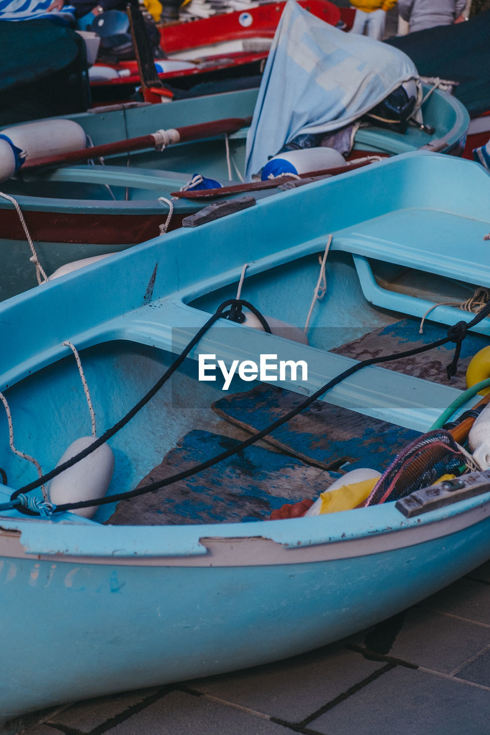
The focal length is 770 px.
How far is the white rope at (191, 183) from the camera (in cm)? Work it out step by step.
Endpoints: (179, 191), (202, 175)
True size ≈ 13.2 cm
Size in pixels = √((202 - 179)² + (191 - 175)²) = 28 px
Distance from the camera = focal length × true size / size in pixels = 770 × 13.2 / 28 = 363.0 cm
